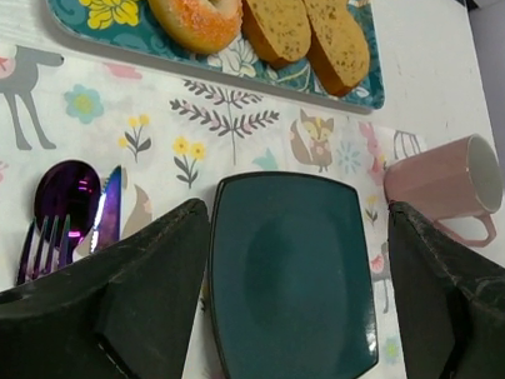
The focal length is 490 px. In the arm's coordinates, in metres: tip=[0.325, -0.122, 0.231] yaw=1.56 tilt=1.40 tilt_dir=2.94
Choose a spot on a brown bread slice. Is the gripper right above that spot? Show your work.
Brown bread slice: at (275, 16)
Spot straight below the gripper: (34, 288)
Gap right in the image ≈ 0.138 m
Gap up in the image ≈ 0.260 m
Image right, in the arm's axes = (cos(yaw), sin(yaw)) = (cos(1.56), sin(1.56)) = (0.011, 1.000)
Image up, in the arm's axes = (-sin(yaw), cos(yaw)) = (-1.000, 0.011)
Move = gap right * image right + gap up * image up = 0.138 * (0.011, 1.000) + 0.260 * (-1.000, 0.011) = (-0.258, 0.141) m
Target = tip + move = (0.325, -0.122) + (-0.258, 0.141) = (0.067, 0.019) m
Distance to move = sqrt((-0.258)^2 + 0.141^2) = 0.294 m
Lined up (within 0.02 m)? 0.294 >= 0.02, so no
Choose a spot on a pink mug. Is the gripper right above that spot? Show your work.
Pink mug: at (450, 181)
Spot straight below the gripper: (34, 288)
Gap right in the image ≈ 0.332 m
Gap up in the image ≈ 0.136 m
Image right, in the arm's axes = (cos(yaw), sin(yaw)) = (cos(1.56), sin(1.56)) = (0.011, 1.000)
Image up, in the arm's axes = (-sin(yaw), cos(yaw)) = (-1.000, 0.011)
Move = gap right * image right + gap up * image up = 0.332 * (0.011, 1.000) + 0.136 * (-1.000, 0.011) = (-0.132, 0.333) m
Target = tip + move = (0.325, -0.122) + (-0.132, 0.333) = (0.193, 0.211) m
Distance to move = sqrt((-0.132)^2 + 0.333^2) = 0.358 m
Lined up (within 0.02 m)? 0.358 >= 0.02, so no
